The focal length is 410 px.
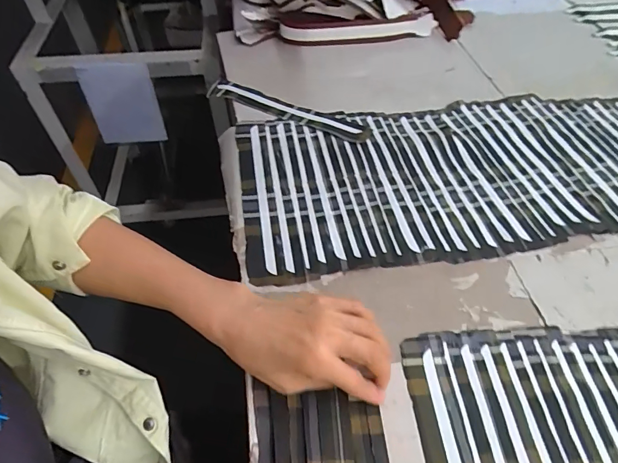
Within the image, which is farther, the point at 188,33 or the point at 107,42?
the point at 188,33

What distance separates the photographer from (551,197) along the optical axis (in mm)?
509

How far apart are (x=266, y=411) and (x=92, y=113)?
32.91 inches

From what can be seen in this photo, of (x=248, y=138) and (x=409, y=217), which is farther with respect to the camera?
(x=248, y=138)

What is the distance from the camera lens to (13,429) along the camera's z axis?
0.259 metres

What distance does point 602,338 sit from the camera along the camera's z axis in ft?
1.293

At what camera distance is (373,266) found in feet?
1.420

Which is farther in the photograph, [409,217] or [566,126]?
[566,126]

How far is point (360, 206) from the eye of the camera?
1.583 feet

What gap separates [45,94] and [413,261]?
0.869 meters

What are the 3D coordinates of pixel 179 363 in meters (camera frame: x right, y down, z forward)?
(-0.164, 0.167, 0.514)

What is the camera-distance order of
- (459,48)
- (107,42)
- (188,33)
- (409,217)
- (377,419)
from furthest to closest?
(188,33) > (107,42) > (459,48) > (409,217) > (377,419)

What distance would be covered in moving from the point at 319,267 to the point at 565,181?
1.143 feet

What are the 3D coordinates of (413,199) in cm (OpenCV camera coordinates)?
(12.7, -3.9, 49.5)

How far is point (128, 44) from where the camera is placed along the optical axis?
104.8cm

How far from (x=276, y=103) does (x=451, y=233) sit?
0.313 metres

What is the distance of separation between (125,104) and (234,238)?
2.000 ft

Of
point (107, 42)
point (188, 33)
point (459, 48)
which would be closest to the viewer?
point (459, 48)

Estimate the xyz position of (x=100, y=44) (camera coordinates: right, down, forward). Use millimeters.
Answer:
(-576, -517, 1124)

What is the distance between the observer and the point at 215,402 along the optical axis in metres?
0.509

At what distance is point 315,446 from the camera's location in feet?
1.052

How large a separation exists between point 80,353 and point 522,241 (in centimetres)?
45.0

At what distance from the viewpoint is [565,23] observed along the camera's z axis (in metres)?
0.793
